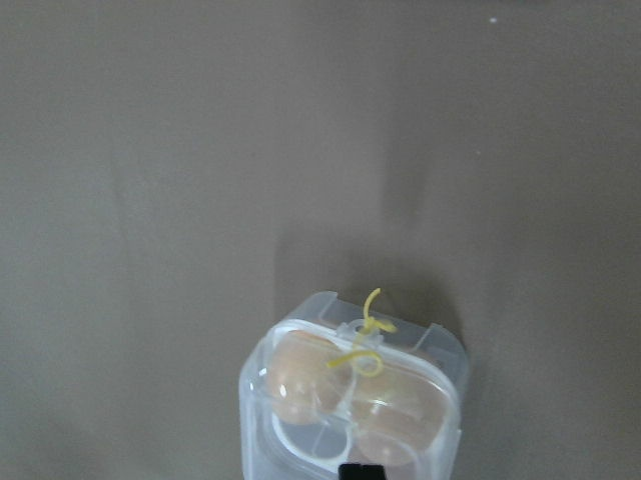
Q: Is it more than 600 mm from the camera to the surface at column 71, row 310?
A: no
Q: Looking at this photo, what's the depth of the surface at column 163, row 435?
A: 39.9 cm
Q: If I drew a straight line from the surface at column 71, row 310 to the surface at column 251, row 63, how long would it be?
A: 28.4 cm
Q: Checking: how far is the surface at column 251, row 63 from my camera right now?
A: 22.3 cm
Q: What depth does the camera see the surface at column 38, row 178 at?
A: 34.1 cm
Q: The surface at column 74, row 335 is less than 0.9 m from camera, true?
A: yes
